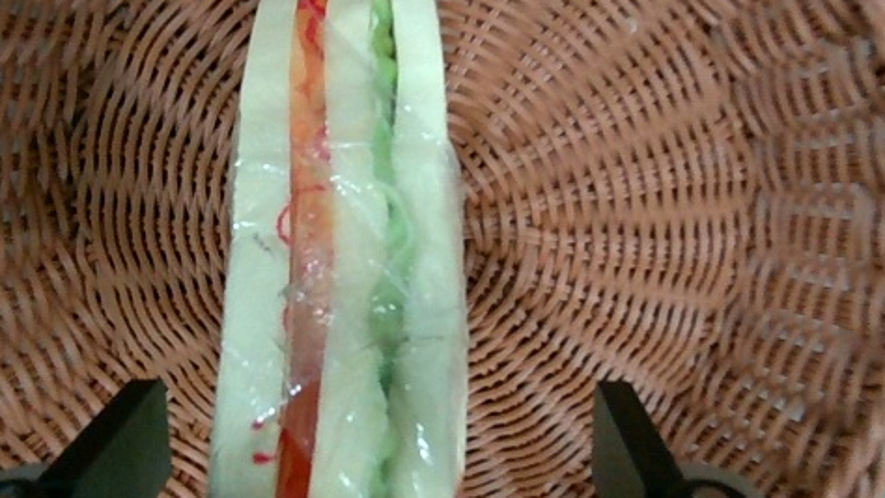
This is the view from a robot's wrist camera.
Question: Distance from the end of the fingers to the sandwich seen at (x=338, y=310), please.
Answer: approx. 0.033 metres

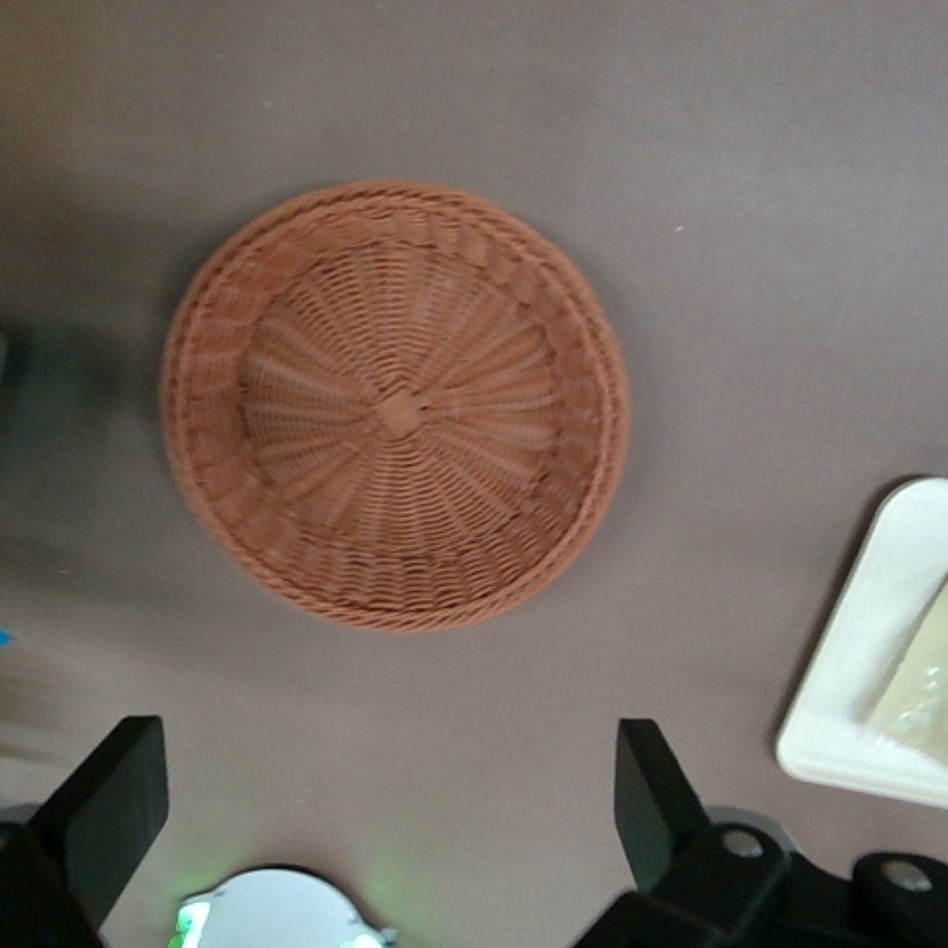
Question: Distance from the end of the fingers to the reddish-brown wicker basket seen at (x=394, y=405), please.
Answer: approx. 0.367 metres

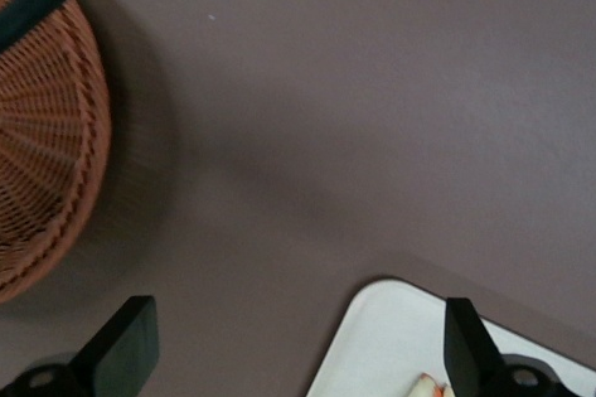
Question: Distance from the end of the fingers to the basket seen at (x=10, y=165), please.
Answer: approx. 0.333 metres

